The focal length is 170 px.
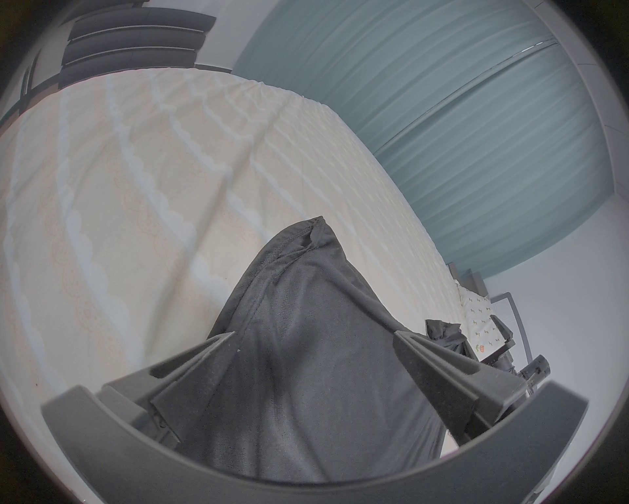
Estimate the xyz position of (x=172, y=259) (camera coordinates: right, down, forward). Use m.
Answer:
(-0.108, 0.005, 0.107)

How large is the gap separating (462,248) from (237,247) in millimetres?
1859

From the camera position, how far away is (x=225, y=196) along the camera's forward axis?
16.5 centimetres

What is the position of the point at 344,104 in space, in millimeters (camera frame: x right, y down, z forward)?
(230, -1143, 1050)

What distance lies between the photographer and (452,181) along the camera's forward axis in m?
1.038

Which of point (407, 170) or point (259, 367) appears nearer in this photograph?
point (259, 367)

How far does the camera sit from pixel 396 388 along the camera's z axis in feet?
0.667

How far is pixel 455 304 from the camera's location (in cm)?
82.7

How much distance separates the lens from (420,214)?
1.302m

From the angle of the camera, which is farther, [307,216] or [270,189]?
[307,216]

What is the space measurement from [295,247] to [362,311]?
12.4 cm

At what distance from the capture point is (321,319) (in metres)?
0.168

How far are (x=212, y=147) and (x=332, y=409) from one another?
13.13 inches

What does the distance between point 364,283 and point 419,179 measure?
133.5cm

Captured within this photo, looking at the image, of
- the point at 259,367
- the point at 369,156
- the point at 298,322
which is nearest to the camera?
the point at 259,367

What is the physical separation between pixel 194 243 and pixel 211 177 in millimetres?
85

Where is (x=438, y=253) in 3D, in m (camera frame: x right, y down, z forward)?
(0.877, 0.005, 1.041)

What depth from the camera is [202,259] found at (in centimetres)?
12.6

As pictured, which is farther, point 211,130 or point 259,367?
point 211,130

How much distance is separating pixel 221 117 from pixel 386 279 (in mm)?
414

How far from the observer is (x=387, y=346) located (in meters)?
0.223

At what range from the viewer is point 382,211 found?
49.7 cm

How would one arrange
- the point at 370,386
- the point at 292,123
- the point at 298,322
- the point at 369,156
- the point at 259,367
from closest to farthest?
the point at 259,367 → the point at 298,322 → the point at 370,386 → the point at 292,123 → the point at 369,156
